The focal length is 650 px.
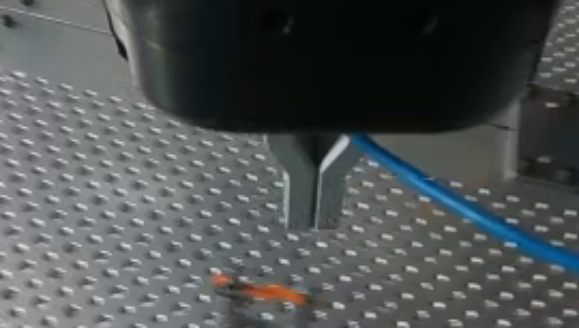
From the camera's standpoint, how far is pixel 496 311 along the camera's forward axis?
1.331 feet

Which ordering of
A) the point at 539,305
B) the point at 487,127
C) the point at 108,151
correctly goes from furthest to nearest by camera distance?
the point at 487,127, the point at 108,151, the point at 539,305

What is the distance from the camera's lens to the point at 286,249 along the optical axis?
16.51 inches

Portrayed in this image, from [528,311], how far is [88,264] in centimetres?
27.4

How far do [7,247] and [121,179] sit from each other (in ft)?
0.279

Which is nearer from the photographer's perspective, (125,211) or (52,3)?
(125,211)

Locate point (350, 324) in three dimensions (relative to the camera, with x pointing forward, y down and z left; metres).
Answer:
(0.393, 0.097, -0.037)

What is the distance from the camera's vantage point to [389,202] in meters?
0.450

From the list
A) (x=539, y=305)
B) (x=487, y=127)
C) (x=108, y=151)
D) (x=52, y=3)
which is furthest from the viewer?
(x=52, y=3)

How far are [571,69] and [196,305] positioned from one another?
37.4 cm

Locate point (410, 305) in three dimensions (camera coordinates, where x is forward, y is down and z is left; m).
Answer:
(0.402, 0.087, -0.074)

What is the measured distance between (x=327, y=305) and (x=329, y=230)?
0.054 meters

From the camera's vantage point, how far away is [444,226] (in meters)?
0.443

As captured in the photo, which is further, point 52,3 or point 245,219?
point 52,3

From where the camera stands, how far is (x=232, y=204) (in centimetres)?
43.8

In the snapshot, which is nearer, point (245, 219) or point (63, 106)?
point (245, 219)

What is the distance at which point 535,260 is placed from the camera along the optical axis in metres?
0.432

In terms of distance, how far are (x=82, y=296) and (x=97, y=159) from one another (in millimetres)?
107

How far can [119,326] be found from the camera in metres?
0.376

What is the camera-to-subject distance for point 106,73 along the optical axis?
0.507 metres

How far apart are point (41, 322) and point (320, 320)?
164mm

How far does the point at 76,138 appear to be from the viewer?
46.3 cm

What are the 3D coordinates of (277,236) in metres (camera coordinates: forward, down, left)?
(0.424, 0.048, 0.008)
